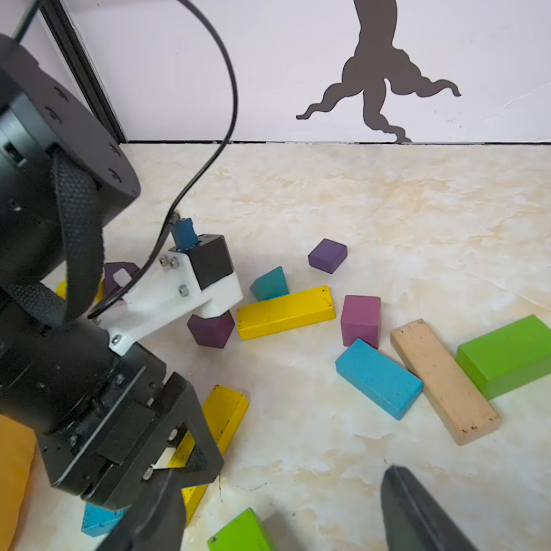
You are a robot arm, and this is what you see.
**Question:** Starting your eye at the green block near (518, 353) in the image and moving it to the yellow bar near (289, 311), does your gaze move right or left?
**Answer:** Left.

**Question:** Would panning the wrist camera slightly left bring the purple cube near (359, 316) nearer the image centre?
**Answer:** No.

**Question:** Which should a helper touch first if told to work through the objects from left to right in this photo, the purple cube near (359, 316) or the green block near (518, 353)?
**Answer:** The purple cube.

